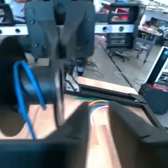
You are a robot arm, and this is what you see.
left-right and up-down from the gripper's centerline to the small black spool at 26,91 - 2.0 in to the left and 0.6 in up.
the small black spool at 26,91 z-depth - 4.0 in.
